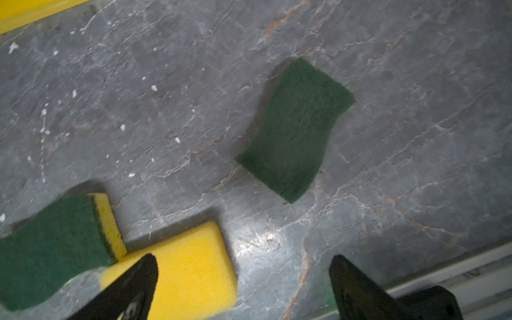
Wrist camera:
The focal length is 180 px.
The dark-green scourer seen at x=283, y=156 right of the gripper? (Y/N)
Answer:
Y
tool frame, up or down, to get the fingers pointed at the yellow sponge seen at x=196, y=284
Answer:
down
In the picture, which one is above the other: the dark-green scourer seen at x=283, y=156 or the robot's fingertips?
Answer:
the dark-green scourer seen at x=283, y=156
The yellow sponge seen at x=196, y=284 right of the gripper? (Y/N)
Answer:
N
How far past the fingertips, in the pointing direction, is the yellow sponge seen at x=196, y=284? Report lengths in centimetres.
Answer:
3.7 centimetres
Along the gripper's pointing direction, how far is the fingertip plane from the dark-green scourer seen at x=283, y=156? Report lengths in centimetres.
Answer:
8.9 centimetres
